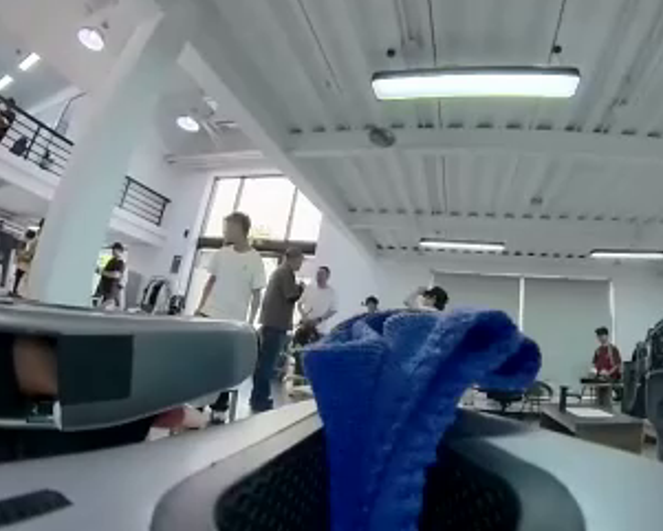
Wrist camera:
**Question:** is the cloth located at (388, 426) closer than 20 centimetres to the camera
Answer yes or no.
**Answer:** Yes

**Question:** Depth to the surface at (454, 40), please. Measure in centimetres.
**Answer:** 167.7

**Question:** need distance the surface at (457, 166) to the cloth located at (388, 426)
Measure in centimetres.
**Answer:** 340.6

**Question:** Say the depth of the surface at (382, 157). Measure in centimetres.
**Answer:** 320.6

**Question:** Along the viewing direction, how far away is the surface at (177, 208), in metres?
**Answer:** 6.715

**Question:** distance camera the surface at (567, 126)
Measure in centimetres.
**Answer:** 210.1

